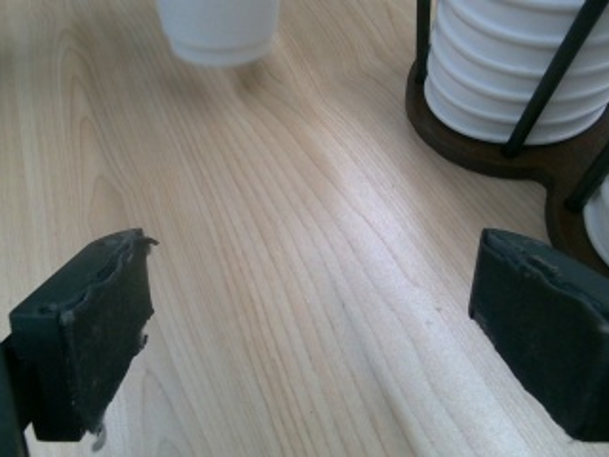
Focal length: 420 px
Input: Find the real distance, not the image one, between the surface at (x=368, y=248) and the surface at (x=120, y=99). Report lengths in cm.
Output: 20.0
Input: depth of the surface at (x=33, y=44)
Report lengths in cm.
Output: 32.3
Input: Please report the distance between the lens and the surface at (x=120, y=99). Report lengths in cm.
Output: 27.7
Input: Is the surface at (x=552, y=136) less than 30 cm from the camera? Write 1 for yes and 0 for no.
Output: 1
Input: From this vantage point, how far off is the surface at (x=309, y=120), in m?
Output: 0.247
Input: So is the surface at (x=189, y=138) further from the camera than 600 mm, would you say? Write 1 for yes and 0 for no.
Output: 0
